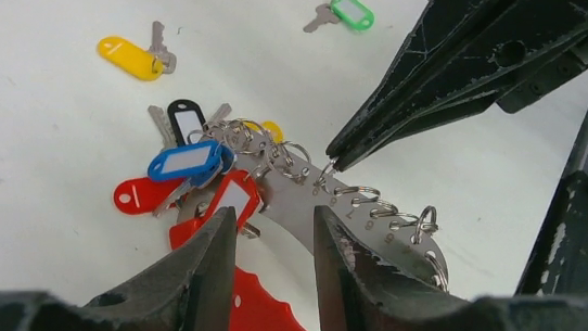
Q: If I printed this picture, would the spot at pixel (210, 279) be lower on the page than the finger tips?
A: yes
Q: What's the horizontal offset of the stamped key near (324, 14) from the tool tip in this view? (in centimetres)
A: right by 5
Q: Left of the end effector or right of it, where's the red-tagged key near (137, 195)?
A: left
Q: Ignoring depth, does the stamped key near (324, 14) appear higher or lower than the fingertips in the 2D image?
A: higher
